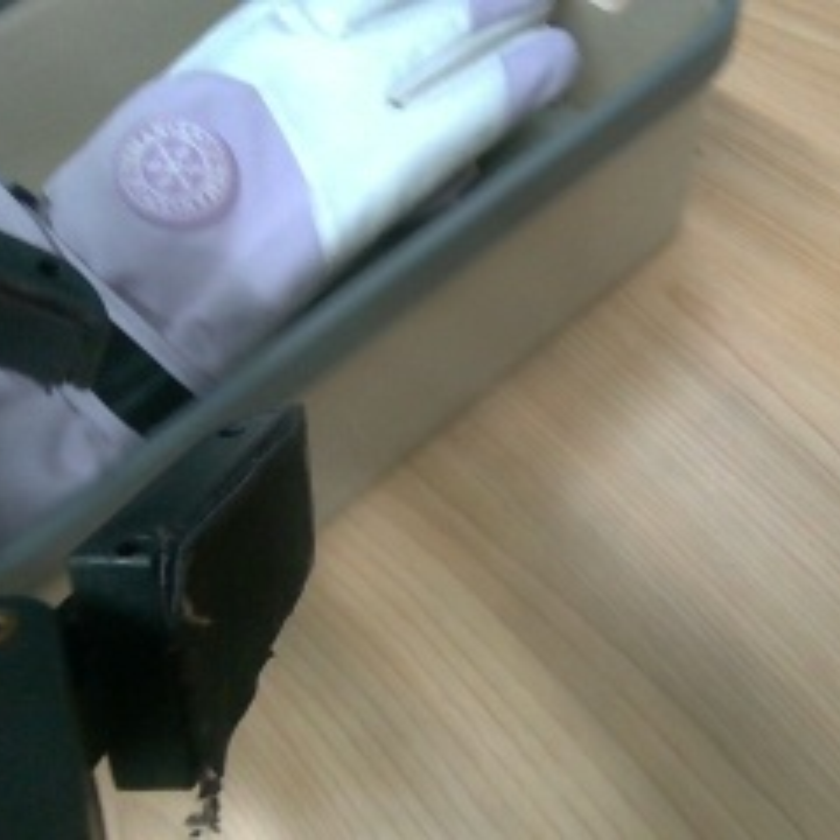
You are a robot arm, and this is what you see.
Is pulling the round pale-purple badge at (176, 159) to the right in the photo a way to move it away from the lilac-and-white glove at (334, 99)?
Answer:
No.
If you flipped this picture across its vertical axis, on which side of the round pale-purple badge at (176, 159) would the lilac-and-white glove at (334, 99) be: left or right?
Answer:
Left.
